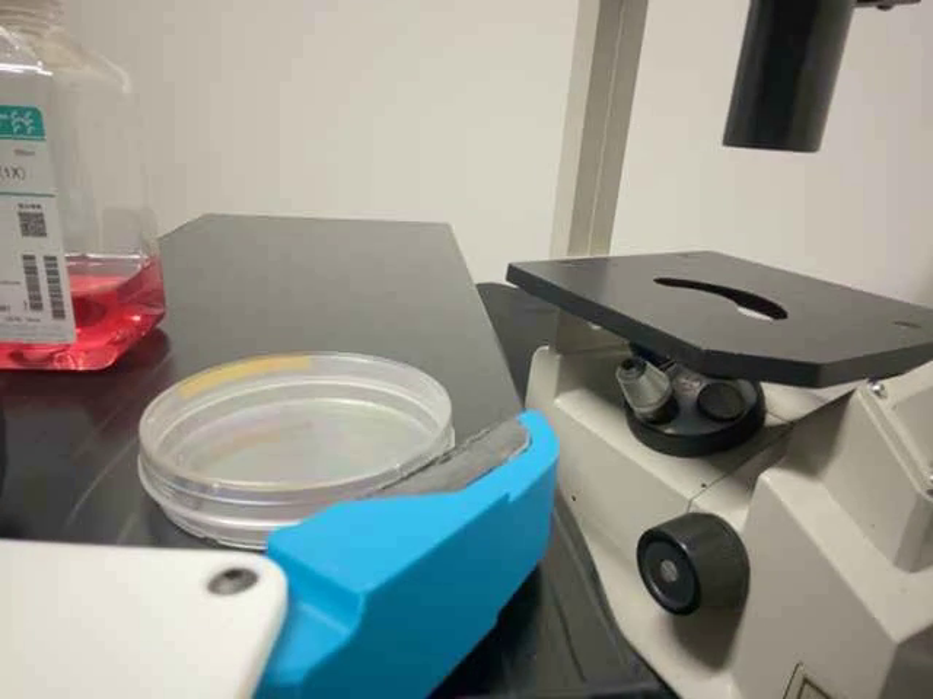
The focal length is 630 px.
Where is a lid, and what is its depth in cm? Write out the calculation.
Pixel: (264, 440)
Opposite edges: (153, 498), (415, 368)
Apparent size = sqrt((415 - 153)^2 + (498 - 368)^2) = 292 px
Real size: about 9.7 cm
Depth = focal length * real size / apparent size = 630 * 9.7 / 292 = 20.9 cm
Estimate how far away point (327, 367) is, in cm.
24.4
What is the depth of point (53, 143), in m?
0.235
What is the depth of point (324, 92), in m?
1.004
